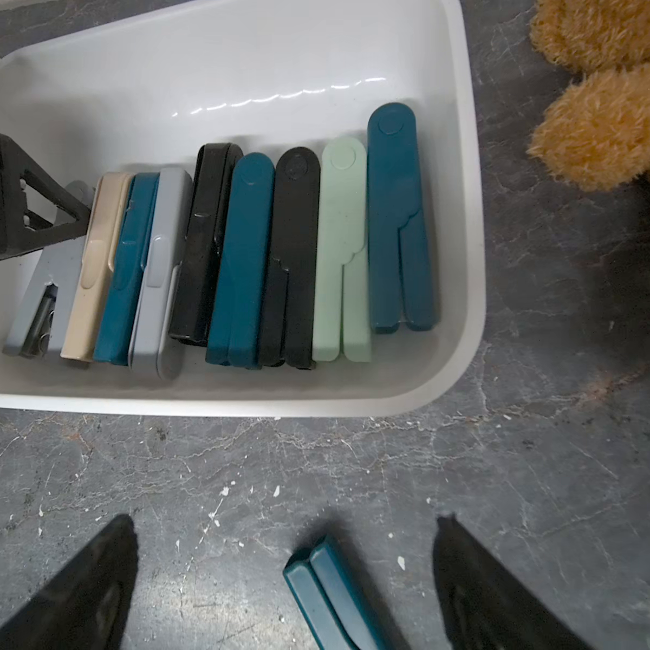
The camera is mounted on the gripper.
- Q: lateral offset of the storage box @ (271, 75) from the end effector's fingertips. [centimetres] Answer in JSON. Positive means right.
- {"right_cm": -1.7}
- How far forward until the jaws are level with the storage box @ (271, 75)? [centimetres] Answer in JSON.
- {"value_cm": 25.8}
